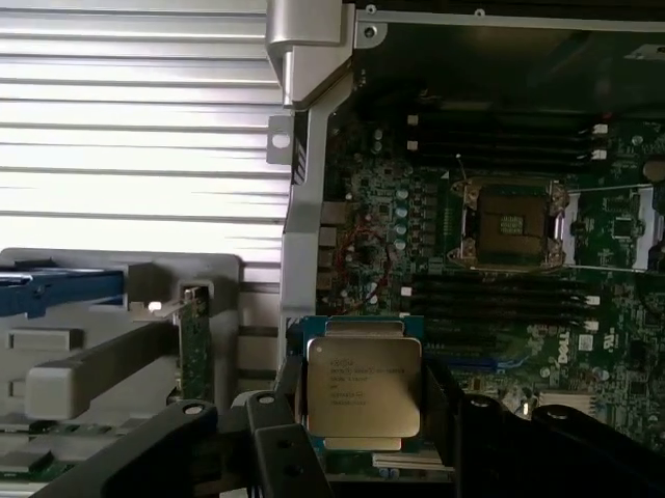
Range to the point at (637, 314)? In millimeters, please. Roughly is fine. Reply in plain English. It's roughly 342 millimetres from the lens.
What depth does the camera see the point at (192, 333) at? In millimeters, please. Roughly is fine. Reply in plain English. 296 millimetres.
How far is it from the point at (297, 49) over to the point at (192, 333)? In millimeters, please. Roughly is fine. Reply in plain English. Around 204 millimetres, point to point.
